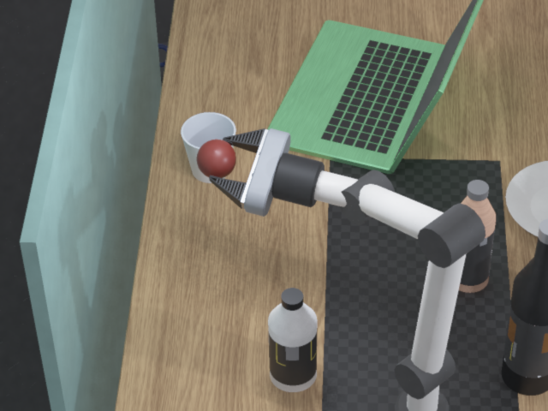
Operator: What's the range from the camera to the bottle at (292, 342)? Give it in m. A rough figure will do.
Robot: approx. 2.2 metres
Operator: Estimate how far from the lens the ball at (216, 158) is. Give it in m. A rough figure will do.
Robot: approx. 2.3 metres
Operator: Could you check which is nearer to the camera, pixel (150, 128) or the laptop at (367, 92)?
Robot: the laptop at (367, 92)
Operator: What's the camera's distance to pixel (546, 275)? Give it in m. A rough figure will do.
Robot: approx. 2.1 metres
Operator: I need to know: is pixel (225, 143) over 4 metres from the camera? Return a boolean.
Robot: false
Operator: How far does pixel (406, 245) lie from the point of view of this shot? Give it in m. A rough figure will do.
Robot: approx. 2.4 metres
